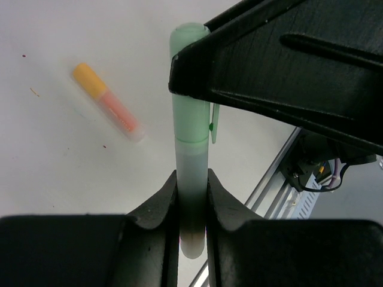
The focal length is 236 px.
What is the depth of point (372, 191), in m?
0.62
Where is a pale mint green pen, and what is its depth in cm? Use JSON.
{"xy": [191, 162], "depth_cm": 9.6}
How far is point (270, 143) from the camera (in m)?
0.46
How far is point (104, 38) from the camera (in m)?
0.33
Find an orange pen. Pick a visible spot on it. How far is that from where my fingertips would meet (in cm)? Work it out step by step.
Where the fingertips would meet: at (192, 173), depth ≈ 14.9 cm
Orange pen: at (108, 103), depth ≈ 29.2 cm
Ahead = object depth − fingertip depth = 29.2 − 14.9 = 14.3 cm
Right of the fingertips ≈ -10.6 cm
Down from the fingertips ≈ -6.9 cm
Total distance = √(ahead² + right² + down²) = √(14.3² + (-10.6)² + (-6.9)²) = 19.1 cm
